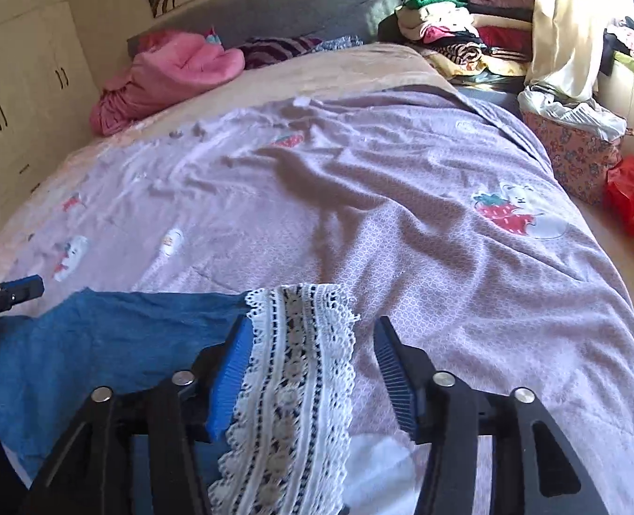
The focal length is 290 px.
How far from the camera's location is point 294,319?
0.165 metres

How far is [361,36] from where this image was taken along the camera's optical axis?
1.428m

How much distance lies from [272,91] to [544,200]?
0.774 metres

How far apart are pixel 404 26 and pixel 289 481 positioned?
6.411 feet

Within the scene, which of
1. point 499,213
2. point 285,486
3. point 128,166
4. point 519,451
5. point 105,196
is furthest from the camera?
point 128,166

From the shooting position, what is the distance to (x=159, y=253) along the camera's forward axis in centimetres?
27.9

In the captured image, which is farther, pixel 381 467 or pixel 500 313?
pixel 500 313

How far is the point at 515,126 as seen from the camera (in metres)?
0.354

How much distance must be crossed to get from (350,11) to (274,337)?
1.986m

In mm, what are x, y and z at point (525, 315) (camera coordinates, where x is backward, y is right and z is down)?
(-155, 141, 40)

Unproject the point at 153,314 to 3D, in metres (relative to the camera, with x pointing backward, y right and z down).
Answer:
(-0.197, -0.128, 0.046)

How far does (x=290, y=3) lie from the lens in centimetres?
132.5

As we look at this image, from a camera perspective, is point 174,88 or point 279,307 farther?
point 174,88

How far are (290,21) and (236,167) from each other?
1.755 m

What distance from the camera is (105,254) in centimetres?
30.1

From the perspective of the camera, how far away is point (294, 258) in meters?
0.236

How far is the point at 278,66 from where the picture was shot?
1.153m

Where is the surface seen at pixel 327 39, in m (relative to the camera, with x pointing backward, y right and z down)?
(-1.449, 0.075, -1.388)

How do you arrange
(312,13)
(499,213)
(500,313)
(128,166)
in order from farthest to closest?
1. (312,13)
2. (128,166)
3. (499,213)
4. (500,313)

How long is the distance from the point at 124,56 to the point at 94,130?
3.786 feet

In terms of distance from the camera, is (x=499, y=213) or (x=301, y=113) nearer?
(x=499, y=213)

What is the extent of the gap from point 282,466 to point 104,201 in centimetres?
53.1

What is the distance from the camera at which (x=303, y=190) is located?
0.303 meters
